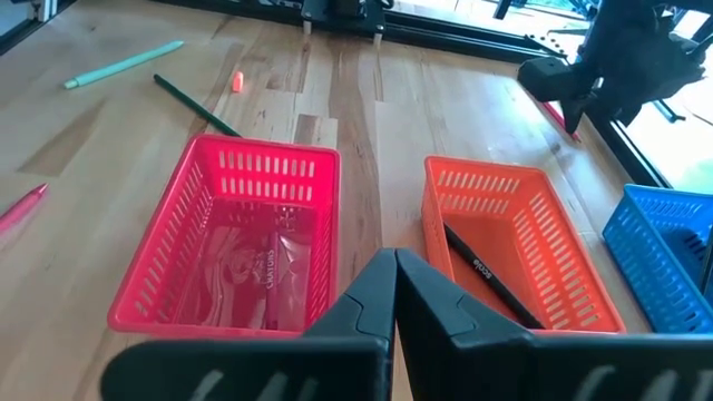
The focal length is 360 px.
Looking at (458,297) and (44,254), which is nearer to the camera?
(458,297)

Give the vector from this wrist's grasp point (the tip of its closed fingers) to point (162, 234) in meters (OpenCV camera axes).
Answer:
(-0.136, 0.002, 0.113)

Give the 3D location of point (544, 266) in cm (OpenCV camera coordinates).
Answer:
(14.9, 5.4, 29.8)

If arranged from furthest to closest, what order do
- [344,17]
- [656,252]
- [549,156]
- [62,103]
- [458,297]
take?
1. [344,17]
2. [549,156]
3. [62,103]
4. [656,252]
5. [458,297]

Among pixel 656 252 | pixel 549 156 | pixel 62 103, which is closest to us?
pixel 656 252

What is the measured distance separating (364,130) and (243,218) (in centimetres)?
17.7

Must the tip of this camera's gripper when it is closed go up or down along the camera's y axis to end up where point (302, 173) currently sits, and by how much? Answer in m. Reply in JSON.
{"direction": "up", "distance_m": 0.042}

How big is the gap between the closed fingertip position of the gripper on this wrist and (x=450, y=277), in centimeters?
14.0

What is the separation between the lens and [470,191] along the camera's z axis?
0.327 m

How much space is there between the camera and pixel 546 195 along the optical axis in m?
0.309

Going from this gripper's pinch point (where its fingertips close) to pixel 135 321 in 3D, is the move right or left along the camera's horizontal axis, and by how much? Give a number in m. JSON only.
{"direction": "left", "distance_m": 0.133}

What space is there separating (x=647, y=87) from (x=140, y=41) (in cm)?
58.7

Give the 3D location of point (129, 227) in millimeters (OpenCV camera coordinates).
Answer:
(-179, 20, 273)

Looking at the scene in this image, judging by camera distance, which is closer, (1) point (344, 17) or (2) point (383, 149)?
(2) point (383, 149)

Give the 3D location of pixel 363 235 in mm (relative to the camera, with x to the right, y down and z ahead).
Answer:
(-1, 29, 309)

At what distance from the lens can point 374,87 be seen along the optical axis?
47.2 cm

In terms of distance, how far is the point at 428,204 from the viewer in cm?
29.9

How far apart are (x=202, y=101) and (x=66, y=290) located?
0.227 m

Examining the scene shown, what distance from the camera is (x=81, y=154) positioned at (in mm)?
311

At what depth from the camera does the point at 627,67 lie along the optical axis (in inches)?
15.32

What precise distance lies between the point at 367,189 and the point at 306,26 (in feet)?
1.041

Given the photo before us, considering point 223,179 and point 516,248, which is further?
point 516,248

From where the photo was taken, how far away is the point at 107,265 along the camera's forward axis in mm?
250

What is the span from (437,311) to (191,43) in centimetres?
50.9

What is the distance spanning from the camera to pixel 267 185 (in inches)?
11.70

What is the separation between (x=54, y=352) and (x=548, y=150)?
49.8 cm

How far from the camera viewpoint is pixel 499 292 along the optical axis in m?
0.287
